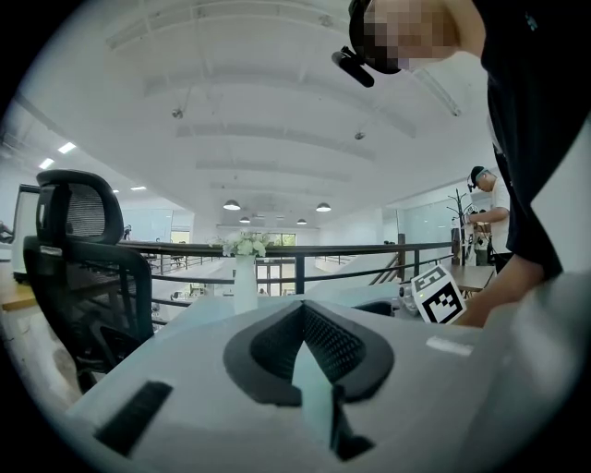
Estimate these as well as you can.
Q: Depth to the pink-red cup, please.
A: Not found
Q: At which pixel can you see a vase, and how far away, in metres?
A: x=245, y=283, 0.48 metres
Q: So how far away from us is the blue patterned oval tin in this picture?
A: Not visible
